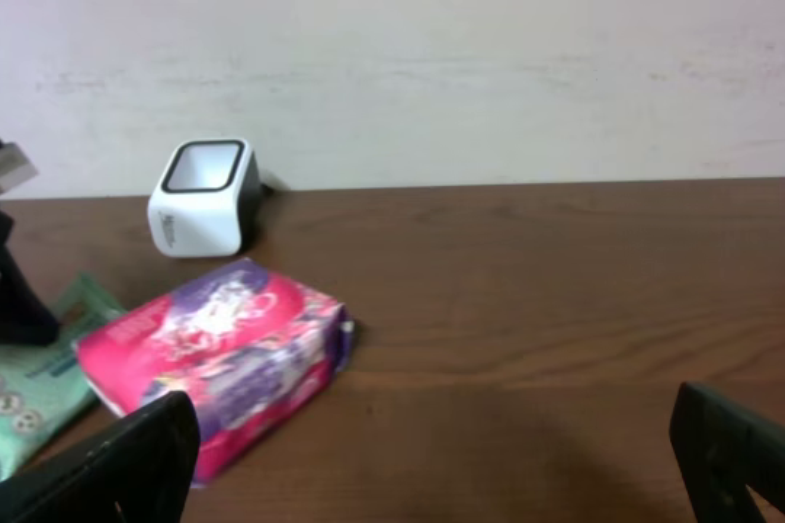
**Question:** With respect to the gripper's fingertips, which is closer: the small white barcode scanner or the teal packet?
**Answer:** the teal packet

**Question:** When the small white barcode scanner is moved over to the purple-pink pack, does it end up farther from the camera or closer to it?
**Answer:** closer

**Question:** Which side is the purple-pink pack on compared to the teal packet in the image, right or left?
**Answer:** right

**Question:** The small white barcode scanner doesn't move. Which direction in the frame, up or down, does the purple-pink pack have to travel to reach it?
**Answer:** up

